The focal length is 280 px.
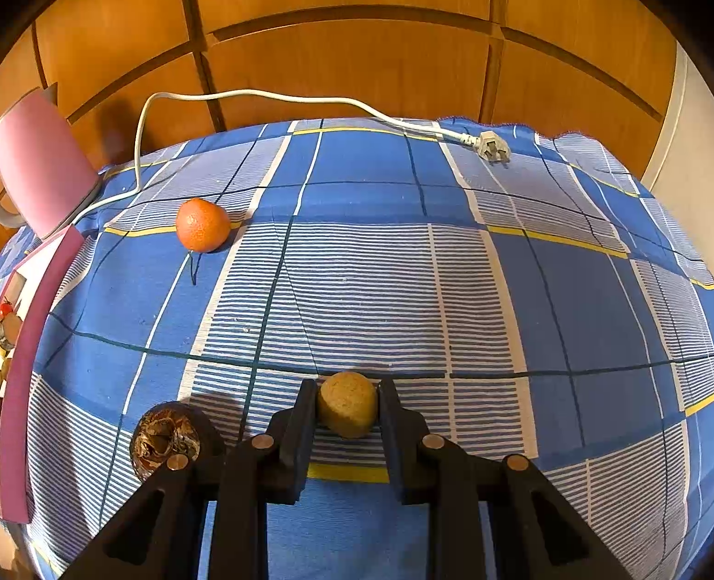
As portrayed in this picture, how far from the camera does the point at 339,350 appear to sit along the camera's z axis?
13.5 centimetres

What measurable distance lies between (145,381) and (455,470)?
0.519ft

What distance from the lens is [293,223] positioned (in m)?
0.192

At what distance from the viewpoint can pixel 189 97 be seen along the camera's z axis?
0.234m

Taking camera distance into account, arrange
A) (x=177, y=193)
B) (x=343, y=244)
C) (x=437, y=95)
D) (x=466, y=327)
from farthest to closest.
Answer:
(x=437, y=95) > (x=177, y=193) > (x=343, y=244) > (x=466, y=327)

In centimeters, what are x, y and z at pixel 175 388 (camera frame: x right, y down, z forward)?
(-9.5, 5.0, 12.0)

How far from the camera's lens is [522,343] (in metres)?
0.133

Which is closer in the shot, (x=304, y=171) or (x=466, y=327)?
(x=466, y=327)

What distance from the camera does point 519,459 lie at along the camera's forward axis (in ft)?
0.203

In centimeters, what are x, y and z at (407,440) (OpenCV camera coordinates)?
(1.5, 4.5, 7.6)

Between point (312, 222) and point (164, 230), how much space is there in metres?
0.133

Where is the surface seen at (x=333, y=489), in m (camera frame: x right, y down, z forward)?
(-0.009, 0.080, 0.094)

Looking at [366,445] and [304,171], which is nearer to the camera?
[366,445]

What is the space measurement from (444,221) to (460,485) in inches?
6.69

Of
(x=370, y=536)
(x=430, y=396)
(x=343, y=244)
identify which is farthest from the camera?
(x=343, y=244)

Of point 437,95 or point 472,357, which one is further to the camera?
point 437,95

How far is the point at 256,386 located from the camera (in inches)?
4.83

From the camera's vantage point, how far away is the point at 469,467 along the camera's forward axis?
0.200ft

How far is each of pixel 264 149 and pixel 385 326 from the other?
24.3 centimetres

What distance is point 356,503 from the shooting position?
9.0 cm

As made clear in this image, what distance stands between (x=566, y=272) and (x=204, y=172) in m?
0.343

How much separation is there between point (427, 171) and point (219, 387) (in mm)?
230

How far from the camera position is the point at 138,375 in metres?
0.122
